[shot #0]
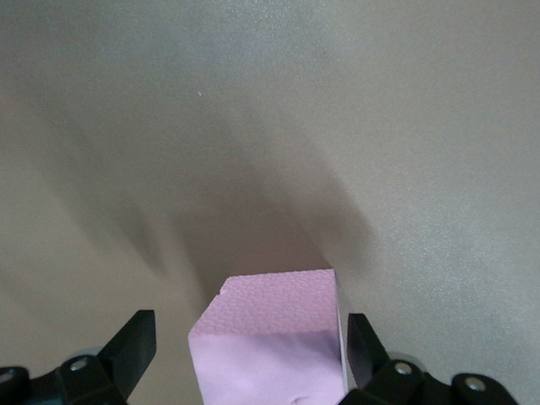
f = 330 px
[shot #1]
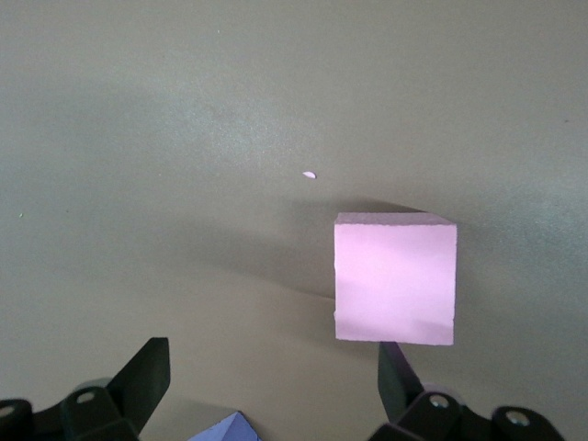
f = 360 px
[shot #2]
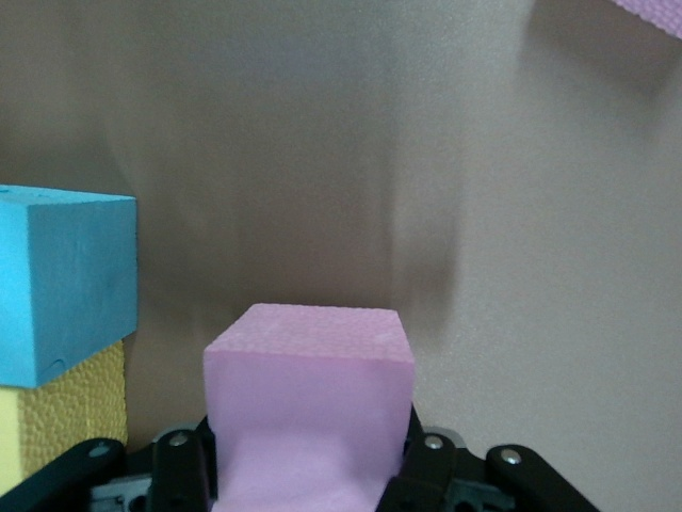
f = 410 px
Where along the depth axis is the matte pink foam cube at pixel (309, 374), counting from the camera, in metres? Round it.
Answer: 0.11 m
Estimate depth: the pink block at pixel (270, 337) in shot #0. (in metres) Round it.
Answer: 0.12 m
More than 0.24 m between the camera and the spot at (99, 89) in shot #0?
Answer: no
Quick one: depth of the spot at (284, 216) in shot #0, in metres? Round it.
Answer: 0.17 m
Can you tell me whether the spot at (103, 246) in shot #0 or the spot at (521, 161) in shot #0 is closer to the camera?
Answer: the spot at (521, 161) in shot #0
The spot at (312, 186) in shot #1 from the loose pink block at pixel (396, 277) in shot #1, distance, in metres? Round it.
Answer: 0.09 m
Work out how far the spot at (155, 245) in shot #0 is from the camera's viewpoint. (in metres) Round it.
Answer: 0.19 m
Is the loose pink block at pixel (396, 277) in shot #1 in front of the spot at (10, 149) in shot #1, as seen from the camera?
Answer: yes
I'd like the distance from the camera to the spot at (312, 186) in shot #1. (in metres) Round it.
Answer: 0.24 m
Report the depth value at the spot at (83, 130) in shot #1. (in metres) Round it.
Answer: 0.26 m
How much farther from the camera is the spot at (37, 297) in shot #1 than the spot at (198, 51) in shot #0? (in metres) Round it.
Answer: 0.13 m
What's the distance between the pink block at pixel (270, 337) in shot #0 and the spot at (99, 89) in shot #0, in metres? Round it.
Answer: 0.16 m
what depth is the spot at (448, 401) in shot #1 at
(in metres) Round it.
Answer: 0.10 m
